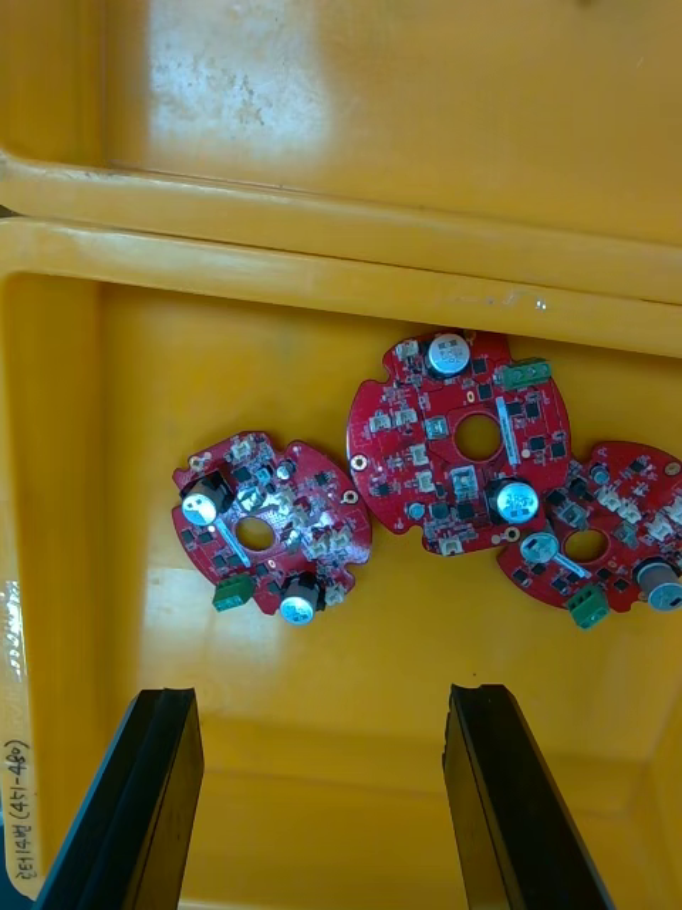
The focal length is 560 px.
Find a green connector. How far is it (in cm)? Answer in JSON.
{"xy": [590, 605], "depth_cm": 25.8}
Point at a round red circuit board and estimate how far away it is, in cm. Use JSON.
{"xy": [638, 504], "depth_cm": 23.9}
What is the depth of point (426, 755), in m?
0.312
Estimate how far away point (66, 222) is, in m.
0.160
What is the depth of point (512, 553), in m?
0.261
